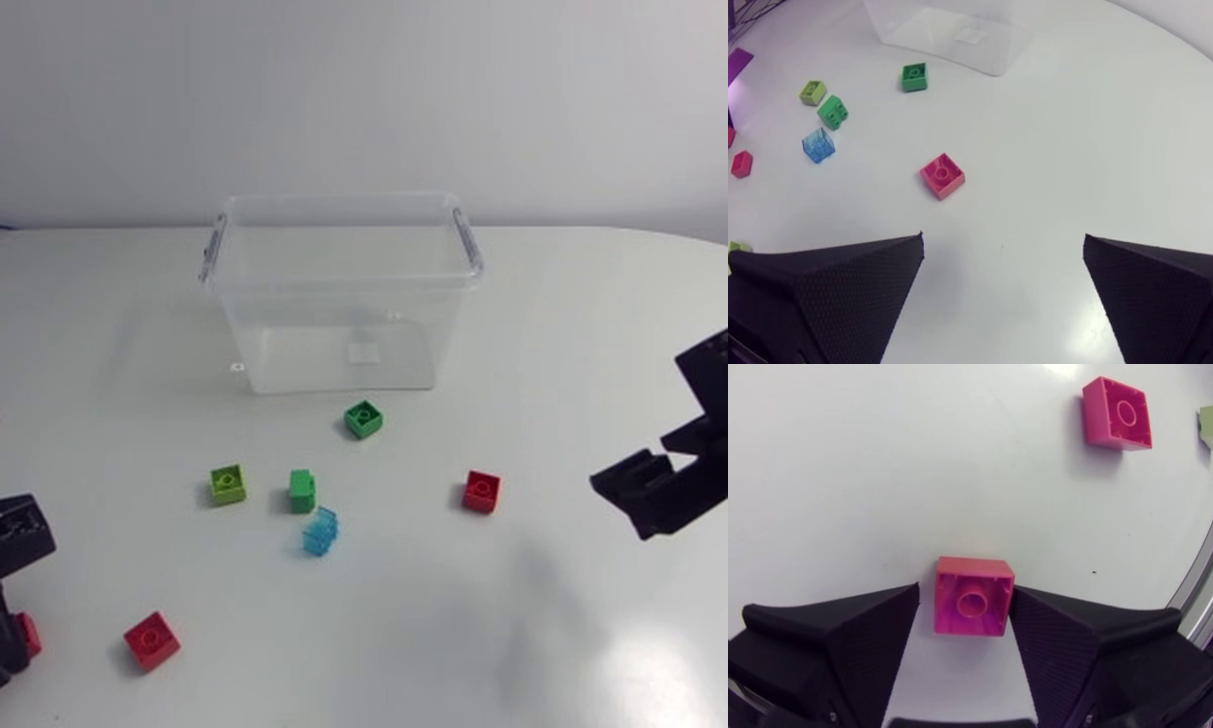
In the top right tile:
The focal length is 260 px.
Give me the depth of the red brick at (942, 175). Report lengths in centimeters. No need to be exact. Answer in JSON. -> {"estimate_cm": 26}
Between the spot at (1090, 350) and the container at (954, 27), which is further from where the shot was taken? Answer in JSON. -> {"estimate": "container at (954, 27)"}
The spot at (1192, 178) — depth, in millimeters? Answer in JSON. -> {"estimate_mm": 254}
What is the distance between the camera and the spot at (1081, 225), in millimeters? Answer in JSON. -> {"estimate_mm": 243}
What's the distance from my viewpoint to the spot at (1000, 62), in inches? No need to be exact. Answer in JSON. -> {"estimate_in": 12}
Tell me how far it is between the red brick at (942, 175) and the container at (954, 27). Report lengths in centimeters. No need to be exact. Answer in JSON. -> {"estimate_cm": 20}
